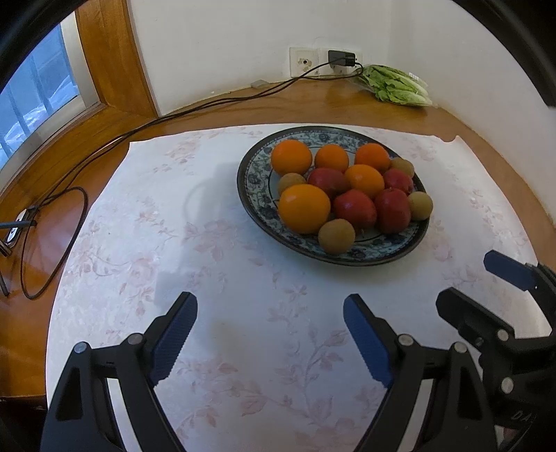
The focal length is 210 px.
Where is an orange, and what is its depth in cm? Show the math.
Position in the image: (304, 206)
Edge pixels: (279, 200), (328, 216)
Size in the image = sqrt((328 - 279)**2 + (216 - 200)**2) = 52 px
True size ~ 3.4 cm
Depth = focal length * true size / size in the image = 210 * 3.4 / 52 = 13.7 cm
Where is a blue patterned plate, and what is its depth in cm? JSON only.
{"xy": [257, 181], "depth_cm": 18.3}
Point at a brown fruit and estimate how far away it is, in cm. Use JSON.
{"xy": [336, 236], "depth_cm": 12.7}
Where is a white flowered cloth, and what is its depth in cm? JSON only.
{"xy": [269, 372], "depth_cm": 10.8}
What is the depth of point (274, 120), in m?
0.292
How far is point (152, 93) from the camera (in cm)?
30.5
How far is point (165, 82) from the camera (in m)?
0.304
